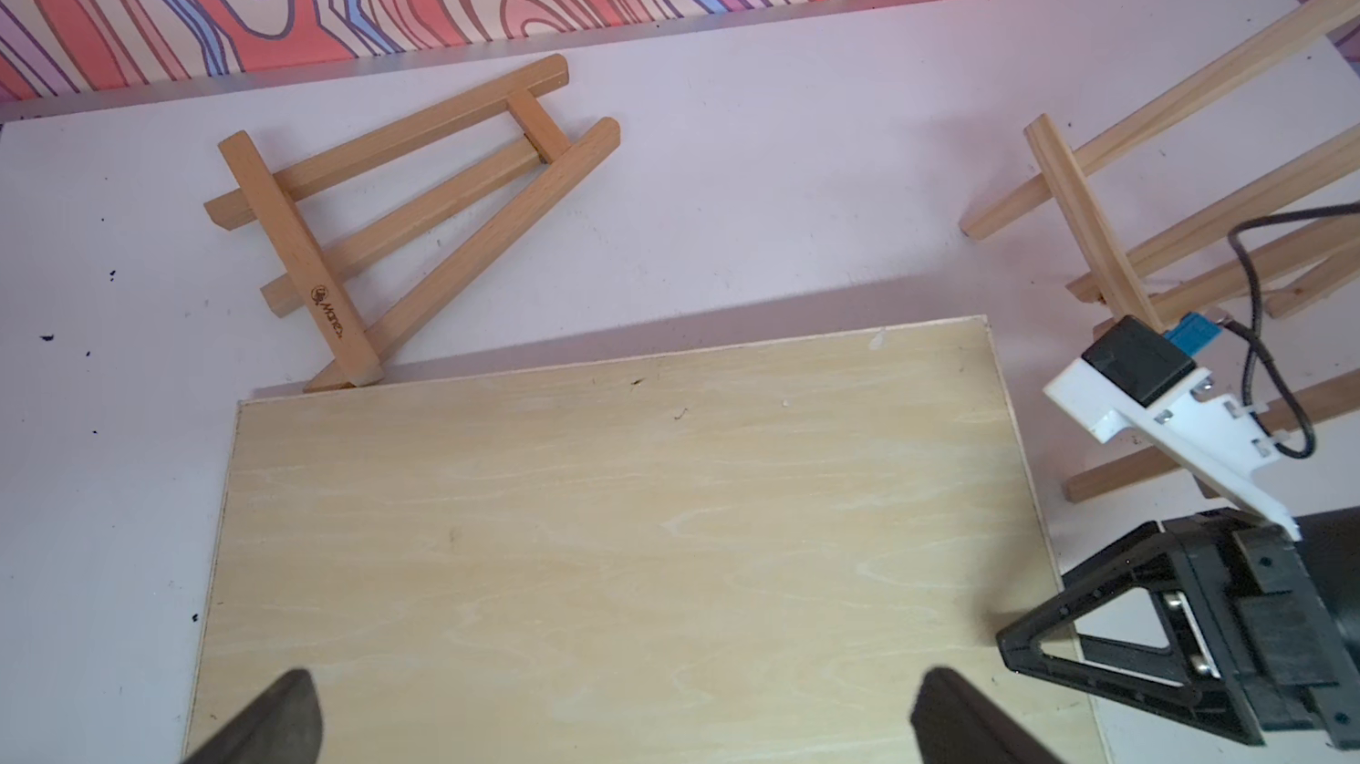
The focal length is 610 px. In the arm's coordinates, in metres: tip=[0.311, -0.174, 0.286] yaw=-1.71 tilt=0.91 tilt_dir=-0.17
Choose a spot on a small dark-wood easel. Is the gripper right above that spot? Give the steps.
Small dark-wood easel: at (400, 220)
Spot straight below the gripper: (595, 682)
Error right in the picture ~ -0.142 m
Error up in the picture ~ 0.278 m
Picture right, in the arm's axes = (cos(yaw), sin(yaw)) = (cos(-1.71), sin(-1.71)) = (-0.139, -0.990)
Picture up, in the arm's axes = (-sin(yaw), cos(yaw)) = (0.990, -0.139)
Move = error right * picture right + error up * picture up = -0.142 * (-0.139, -0.990) + 0.278 * (0.990, -0.139) = (0.295, 0.102) m
New position = tip + move = (0.311, -0.174) + (0.295, 0.102) = (0.606, -0.072) m
Distance to move = sqrt(0.295**2 + 0.102**2) = 0.312 m
Lined up (within 0.02 m)? 0.312 >= 0.02, so no
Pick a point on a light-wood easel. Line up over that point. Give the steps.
Light-wood easel: at (1277, 180)
Spot straight below the gripper: (595, 682)
Error right in the picture ~ 0.331 m
Error up in the picture ~ 0.207 m
Picture right, in the arm's axes = (cos(yaw), sin(yaw)) = (cos(-1.71), sin(-1.71)) = (-0.139, -0.990)
Picture up, in the arm's axes = (-sin(yaw), cos(yaw)) = (0.990, -0.139)
Move = error right * picture right + error up * picture up = 0.331 * (-0.139, -0.990) + 0.207 * (0.990, -0.139) = (0.159, -0.356) m
New position = tip + move = (0.311, -0.174) + (0.159, -0.356) = (0.470, -0.530) m
Distance to move = sqrt(0.159**2 + (-0.356)**2) = 0.390 m
Lined up before the move (within 0.02 m)? 0.390 >= 0.02, so no
